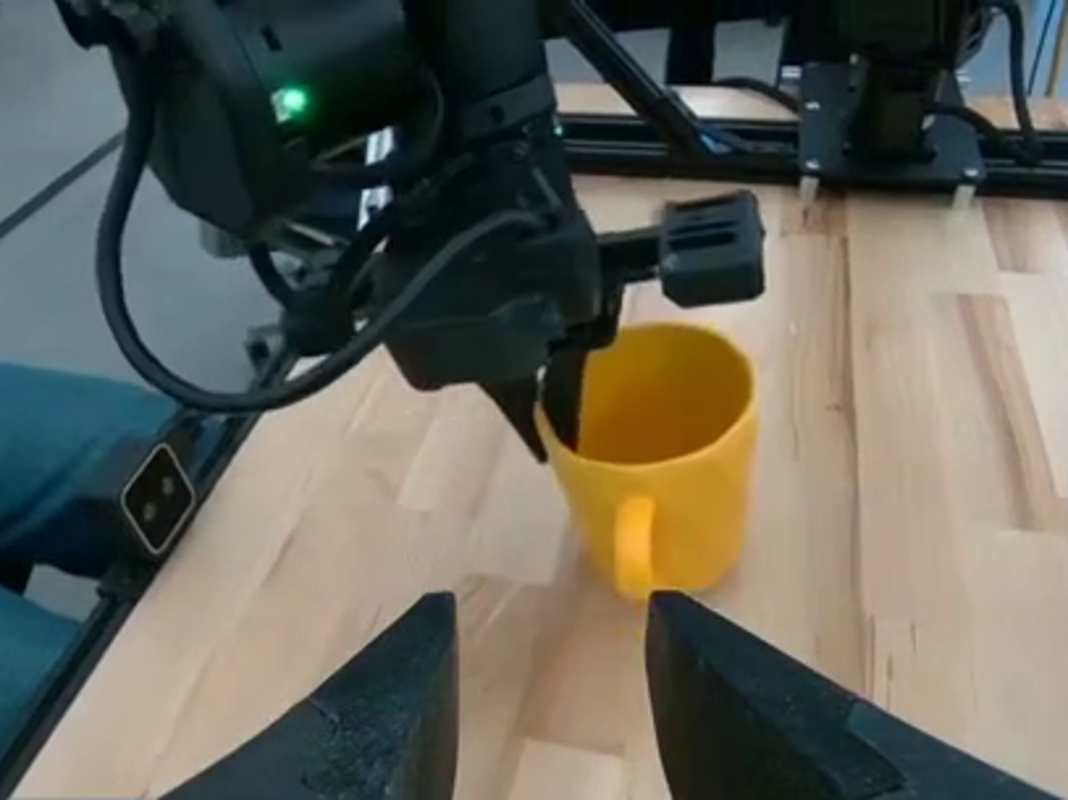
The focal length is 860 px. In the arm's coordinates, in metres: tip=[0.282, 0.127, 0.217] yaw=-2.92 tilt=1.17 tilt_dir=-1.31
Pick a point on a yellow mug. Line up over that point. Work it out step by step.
Yellow mug: at (654, 470)
Spot straight below the gripper: below the picture
Error right in the picture ≈ 0.044 m
Error up in the picture ≈ 0.167 m
Picture right, in the arm's axes = (cos(yaw), sin(yaw)) = (cos(-2.92), sin(-2.92)) = (-0.976, -0.220)
Picture up, in the arm's axes = (-sin(yaw), cos(yaw)) = (0.220, -0.976)
Move = error right · picture right + error up · picture up = 0.044 · (-0.976, -0.220) + 0.167 · (0.220, -0.976) = (-0.006, -0.173) m
Goal = tip + move = (0.282, 0.127) + (-0.006, -0.173) = (0.276, -0.046) m
Distance to move = √((-0.006)² + (-0.173)²) = 0.173 m
Lined up already (within 0.02 m)? 0.173 ≥ 0.02, so no
